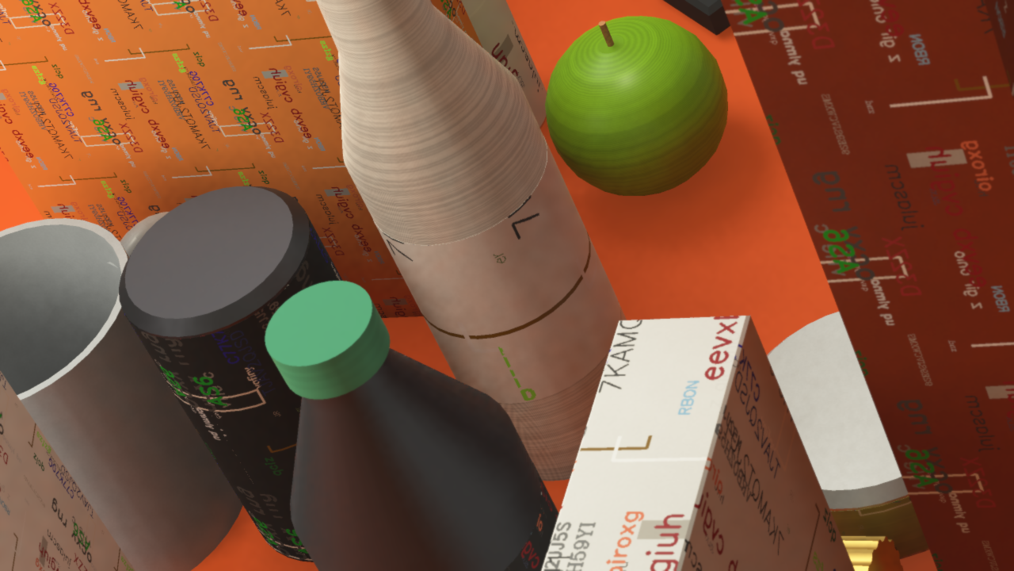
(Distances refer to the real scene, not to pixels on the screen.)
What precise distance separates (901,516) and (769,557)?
14.6 centimetres

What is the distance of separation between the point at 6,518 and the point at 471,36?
0.912ft

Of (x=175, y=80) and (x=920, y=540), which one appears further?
(x=175, y=80)

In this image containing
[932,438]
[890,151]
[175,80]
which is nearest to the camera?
[890,151]

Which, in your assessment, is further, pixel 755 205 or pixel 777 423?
pixel 755 205

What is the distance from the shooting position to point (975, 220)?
66.6 centimetres

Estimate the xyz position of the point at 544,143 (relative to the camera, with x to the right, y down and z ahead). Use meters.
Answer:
(0.012, -0.045, 0.907)

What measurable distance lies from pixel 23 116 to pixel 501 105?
0.221 meters

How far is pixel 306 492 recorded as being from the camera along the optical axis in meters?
0.775

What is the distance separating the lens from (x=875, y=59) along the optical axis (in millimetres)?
636

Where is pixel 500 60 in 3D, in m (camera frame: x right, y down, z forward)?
(-0.002, -0.083, 1.067)

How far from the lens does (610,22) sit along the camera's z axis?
103.8 cm

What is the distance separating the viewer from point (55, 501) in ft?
2.831

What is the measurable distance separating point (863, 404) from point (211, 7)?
25.2cm

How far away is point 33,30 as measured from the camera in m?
0.988

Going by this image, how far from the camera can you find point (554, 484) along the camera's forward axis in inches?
38.15

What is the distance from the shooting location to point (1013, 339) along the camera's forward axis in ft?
2.272

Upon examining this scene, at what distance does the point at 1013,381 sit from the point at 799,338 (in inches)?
8.89

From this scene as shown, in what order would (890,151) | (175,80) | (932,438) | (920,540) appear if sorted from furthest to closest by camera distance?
(175,80), (920,540), (932,438), (890,151)

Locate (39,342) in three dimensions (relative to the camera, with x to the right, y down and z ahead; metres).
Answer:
(-0.166, 0.020, 1.027)

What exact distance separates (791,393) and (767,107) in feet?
0.885

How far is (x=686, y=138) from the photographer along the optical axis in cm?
101.8
